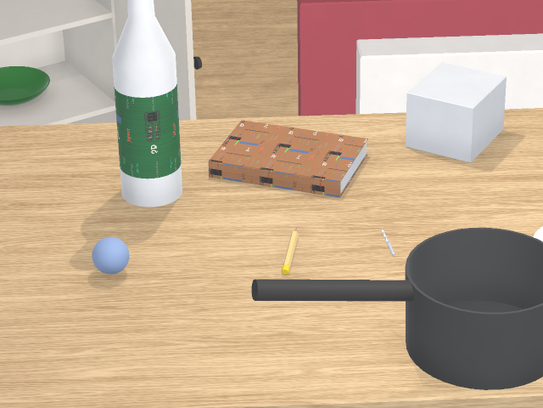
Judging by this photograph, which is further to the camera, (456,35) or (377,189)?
(456,35)

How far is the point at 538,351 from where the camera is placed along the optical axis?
5.577 ft

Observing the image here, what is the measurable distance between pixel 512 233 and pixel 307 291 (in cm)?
26.2

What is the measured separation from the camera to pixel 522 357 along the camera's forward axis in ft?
5.553

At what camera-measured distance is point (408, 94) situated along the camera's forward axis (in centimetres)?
213.3

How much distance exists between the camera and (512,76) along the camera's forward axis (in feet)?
11.354

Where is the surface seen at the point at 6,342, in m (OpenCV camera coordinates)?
(-0.287, 0.150, 1.796)

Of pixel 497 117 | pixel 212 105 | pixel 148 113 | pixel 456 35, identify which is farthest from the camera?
pixel 212 105

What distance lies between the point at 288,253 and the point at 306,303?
95mm

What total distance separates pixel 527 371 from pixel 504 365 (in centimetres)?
3.0

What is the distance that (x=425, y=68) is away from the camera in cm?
344.4

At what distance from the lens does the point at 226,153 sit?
211.7 cm

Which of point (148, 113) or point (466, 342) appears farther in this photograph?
point (148, 113)

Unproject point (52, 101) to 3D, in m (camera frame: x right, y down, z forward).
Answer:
(-0.508, -0.237, 3.845)

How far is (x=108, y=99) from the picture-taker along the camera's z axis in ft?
12.623

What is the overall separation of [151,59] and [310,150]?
0.273 meters

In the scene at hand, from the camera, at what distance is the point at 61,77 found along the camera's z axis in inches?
155.72
